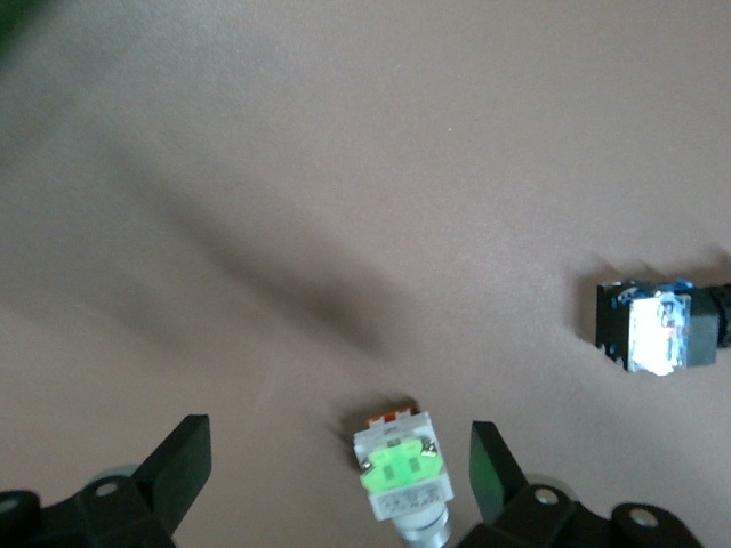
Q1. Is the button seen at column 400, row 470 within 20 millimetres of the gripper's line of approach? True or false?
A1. False

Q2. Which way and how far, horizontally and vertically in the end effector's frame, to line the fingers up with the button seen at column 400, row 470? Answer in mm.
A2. 24 millimetres right, then 25 millimetres down

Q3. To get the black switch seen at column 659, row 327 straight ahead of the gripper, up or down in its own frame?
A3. Up

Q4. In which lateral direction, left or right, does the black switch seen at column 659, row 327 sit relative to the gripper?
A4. Right

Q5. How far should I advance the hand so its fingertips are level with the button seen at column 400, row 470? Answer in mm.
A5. 28 millimetres

